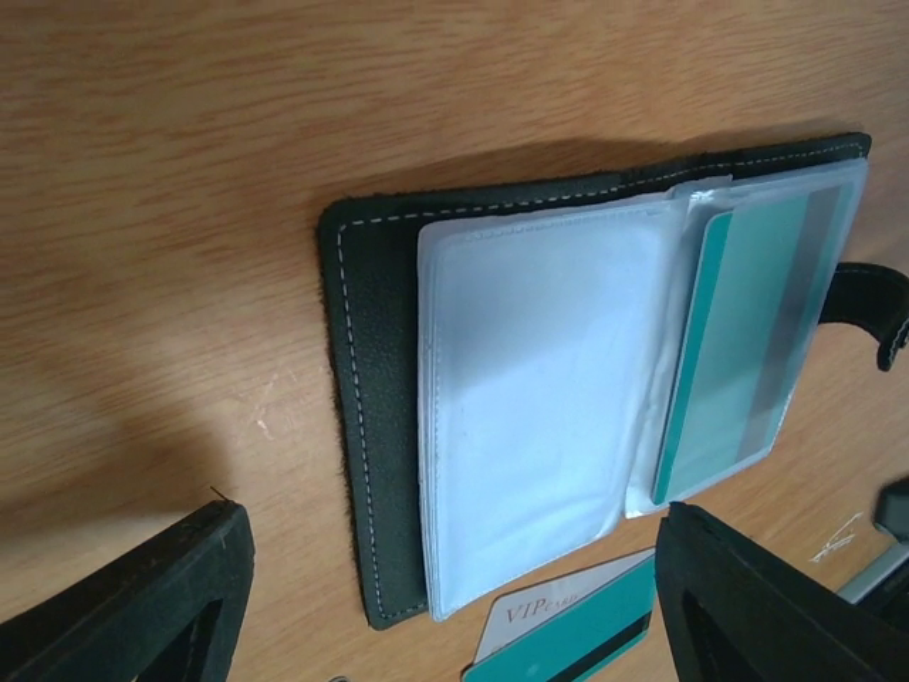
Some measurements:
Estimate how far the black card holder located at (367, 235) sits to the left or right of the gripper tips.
0.014 m to the left
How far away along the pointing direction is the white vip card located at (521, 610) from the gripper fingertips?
0.047 m
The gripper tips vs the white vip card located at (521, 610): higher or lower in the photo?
higher
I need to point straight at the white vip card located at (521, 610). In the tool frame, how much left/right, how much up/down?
0.021 m to the right, 0.079 m down
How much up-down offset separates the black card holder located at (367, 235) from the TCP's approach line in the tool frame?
0.047 m up
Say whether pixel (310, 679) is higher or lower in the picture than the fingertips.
lower
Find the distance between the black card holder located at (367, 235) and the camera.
0.091 m
